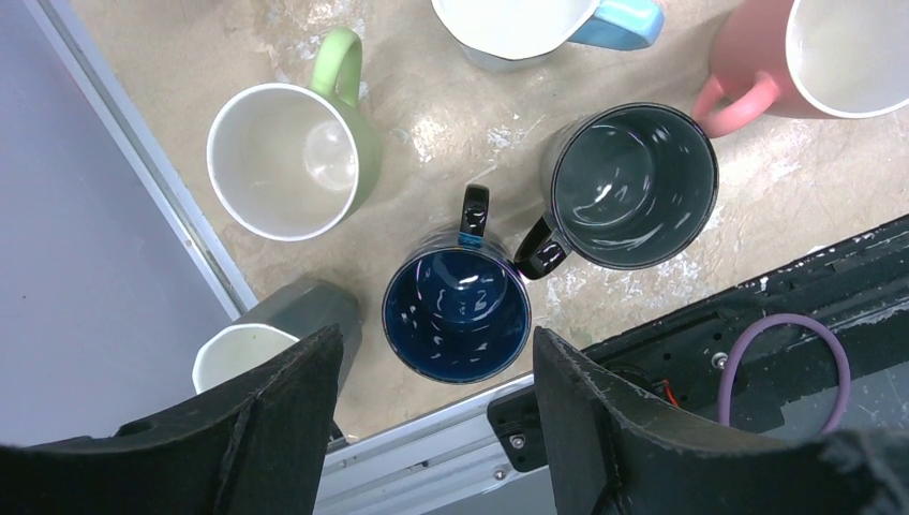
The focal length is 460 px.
What is the distance that the fingertips are from the dark blue mug @ [457, 304]? Round it.

19 centimetres

